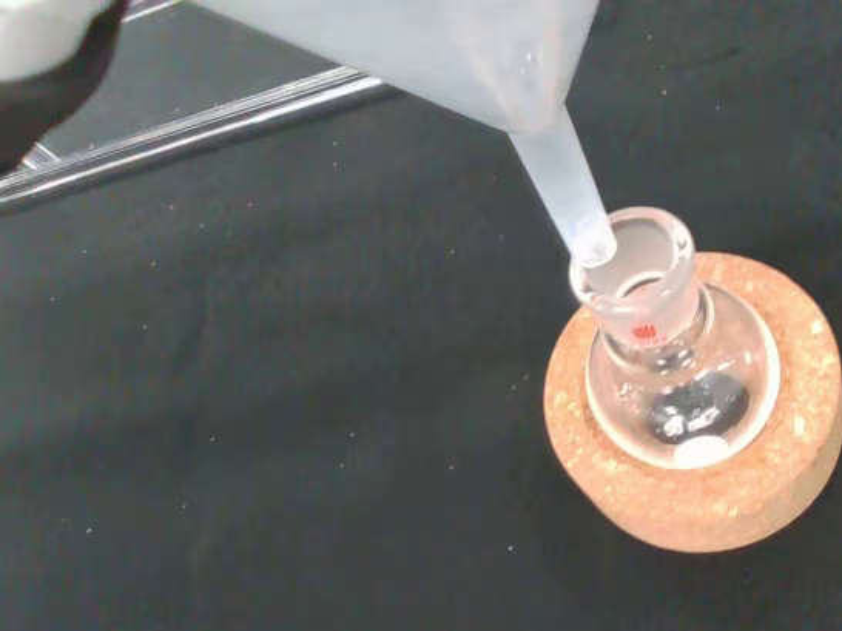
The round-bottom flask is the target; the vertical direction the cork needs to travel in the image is up.
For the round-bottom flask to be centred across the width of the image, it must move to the left.
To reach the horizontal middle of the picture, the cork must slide left.
